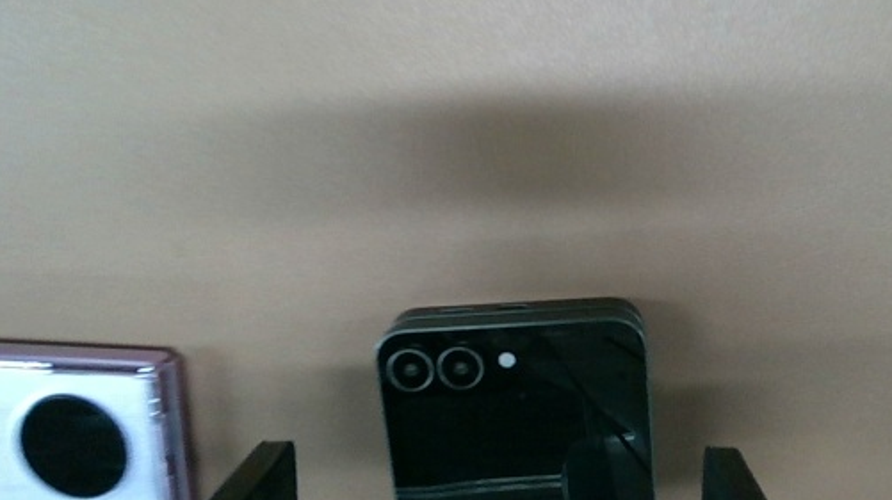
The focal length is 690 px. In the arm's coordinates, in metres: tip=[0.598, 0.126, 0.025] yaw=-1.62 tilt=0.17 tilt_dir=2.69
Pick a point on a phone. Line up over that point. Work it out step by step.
Phone: pixel (517, 404)
Spot straight below the gripper: (509, 422)
Gap right in the image ≈ 0.002 m
Gap up in the image ≈ 0.005 m
Image right, in the arm's axes = (cos(yaw), sin(yaw)) = (cos(-1.62), sin(-1.62)) = (-0.049, -0.999)
Image up, in the arm's axes = (-sin(yaw), cos(yaw)) = (0.999, -0.049)
Move = gap right * image right + gap up * image up = 0.002 * (-0.049, -0.999) + 0.005 * (0.999, -0.049) = (0.005, -0.002) m
New position = tip + move = (0.598, 0.126) + (0.005, -0.002) = (0.603, 0.124) m
Distance to move = sqrt(0.005^2 + (-0.002)^2) = 0.005 m
Lined up before the move (within 0.02 m)? 0.005 < 0.02, so yes
